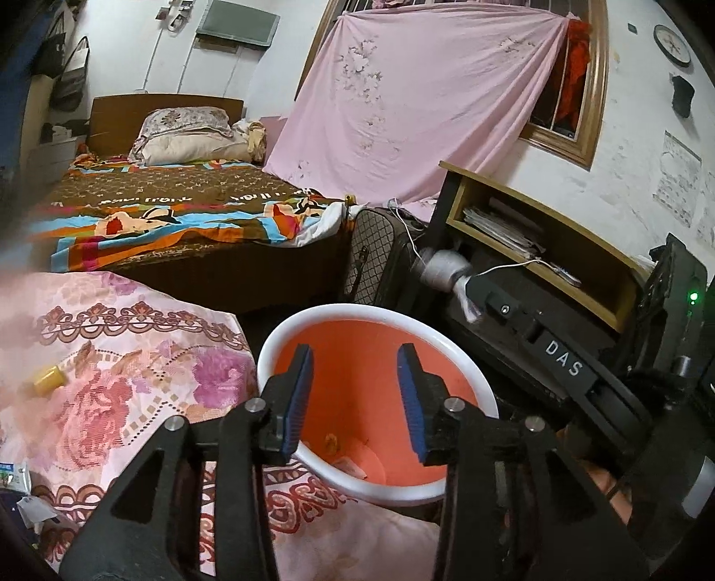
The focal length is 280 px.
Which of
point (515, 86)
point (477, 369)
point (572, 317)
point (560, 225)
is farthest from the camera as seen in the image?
point (515, 86)

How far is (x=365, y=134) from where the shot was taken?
120.8 cm

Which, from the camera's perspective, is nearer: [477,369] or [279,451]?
[279,451]

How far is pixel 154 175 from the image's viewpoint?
1.085 m

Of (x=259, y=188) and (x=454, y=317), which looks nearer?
(x=454, y=317)

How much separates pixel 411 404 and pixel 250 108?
2.693m

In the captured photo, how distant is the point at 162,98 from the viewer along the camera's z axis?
56.24 inches

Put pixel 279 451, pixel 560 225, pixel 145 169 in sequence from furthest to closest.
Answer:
pixel 145 169, pixel 560 225, pixel 279 451

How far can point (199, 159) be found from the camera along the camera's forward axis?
4.985ft

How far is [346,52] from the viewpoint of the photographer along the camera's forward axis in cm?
119.3

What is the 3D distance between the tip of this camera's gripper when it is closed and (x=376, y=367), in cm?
29.9

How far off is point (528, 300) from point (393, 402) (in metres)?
0.409

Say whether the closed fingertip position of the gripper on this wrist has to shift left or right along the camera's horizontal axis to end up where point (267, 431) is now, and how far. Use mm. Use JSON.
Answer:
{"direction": "left", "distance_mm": 24}

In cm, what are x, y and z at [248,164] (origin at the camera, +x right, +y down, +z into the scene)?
(-71.6, -83.1, 166.8)

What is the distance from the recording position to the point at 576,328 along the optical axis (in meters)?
0.474

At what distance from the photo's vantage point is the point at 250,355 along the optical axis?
243mm

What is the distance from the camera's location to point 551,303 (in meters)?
0.515

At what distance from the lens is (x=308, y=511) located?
107 mm

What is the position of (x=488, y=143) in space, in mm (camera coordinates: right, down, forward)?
(493, -514, 814)

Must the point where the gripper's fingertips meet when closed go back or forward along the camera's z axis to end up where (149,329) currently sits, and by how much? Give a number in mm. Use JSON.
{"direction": "forward", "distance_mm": 52}

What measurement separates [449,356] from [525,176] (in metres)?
0.787

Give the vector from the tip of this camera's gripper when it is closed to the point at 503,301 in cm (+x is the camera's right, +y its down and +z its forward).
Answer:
(8.9, -2.5, 1.4)

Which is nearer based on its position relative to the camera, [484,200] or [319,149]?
[484,200]

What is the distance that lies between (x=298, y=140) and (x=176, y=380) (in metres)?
1.650

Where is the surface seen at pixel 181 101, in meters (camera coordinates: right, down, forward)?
(-1.416, -1.520, 1.559)

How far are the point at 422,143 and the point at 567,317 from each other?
2.865 ft

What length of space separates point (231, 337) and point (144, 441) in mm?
159
